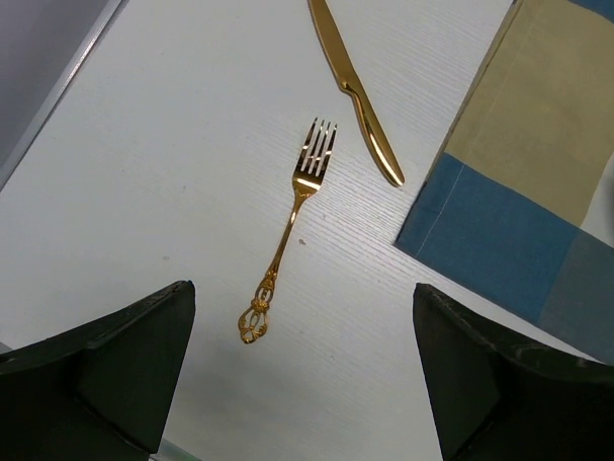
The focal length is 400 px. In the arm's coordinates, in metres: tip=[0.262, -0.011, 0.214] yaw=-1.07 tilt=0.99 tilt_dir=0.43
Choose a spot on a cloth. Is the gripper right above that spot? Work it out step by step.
Cloth: pixel (524, 213)
Spot straight below the gripper: (289, 289)
Error right in the picture: about 0.216 m
Error up in the picture: about 0.069 m
Picture right, in the arm's axes = (cos(yaw), sin(yaw)) = (cos(-1.07), sin(-1.07)) = (0.480, -0.877)
Picture up, in the arm's axes = (-sin(yaw), cos(yaw)) = (0.877, 0.480)
Move = error right * picture right + error up * picture up = 0.216 * (0.480, -0.877) + 0.069 * (0.877, 0.480) = (0.164, -0.156) m
Goal = tip + move = (0.262, -0.011) + (0.164, -0.156) = (0.426, -0.167) m
Length of the move = sqrt(0.164^2 + (-0.156)^2) = 0.226 m
Lined up (within 0.02 m)? 0.226 >= 0.02, so no
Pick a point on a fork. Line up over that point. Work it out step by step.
Fork: pixel (309, 174)
Spot straight below the gripper: (289, 289)
Error right in the picture: about 0.017 m
Error up in the picture: about 0.102 m
Picture right, in the arm's axes = (cos(yaw), sin(yaw)) = (cos(-1.07), sin(-1.07)) = (0.480, -0.877)
Picture up, in the arm's axes = (-sin(yaw), cos(yaw)) = (0.877, 0.480)
Move = error right * picture right + error up * picture up = 0.017 * (0.480, -0.877) + 0.102 * (0.877, 0.480) = (0.098, 0.034) m
Goal = tip + move = (0.262, -0.011) + (0.098, 0.034) = (0.360, 0.023) m
Length of the move = sqrt(0.098^2 + 0.034^2) = 0.104 m
Lined up to begin with (within 0.02 m)? 0.104 >= 0.02, so no
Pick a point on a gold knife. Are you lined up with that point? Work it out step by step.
Gold knife: pixel (340, 63)
Spot straight below the gripper: (289, 289)
Error right in the picture: about 0.046 m
Error up in the picture: about 0.206 m
Picture right, in the arm's axes = (cos(yaw), sin(yaw)) = (cos(-1.07), sin(-1.07)) = (0.480, -0.877)
Picture up, in the arm's axes = (-sin(yaw), cos(yaw)) = (0.877, 0.480)
Move = error right * picture right + error up * picture up = 0.046 * (0.480, -0.877) + 0.206 * (0.877, 0.480) = (0.203, 0.059) m
Goal = tip + move = (0.262, -0.011) + (0.203, 0.059) = (0.465, 0.048) m
Length of the move = sqrt(0.203^2 + 0.059^2) = 0.211 m
Lined up (within 0.02 m)? 0.211 >= 0.02, so no
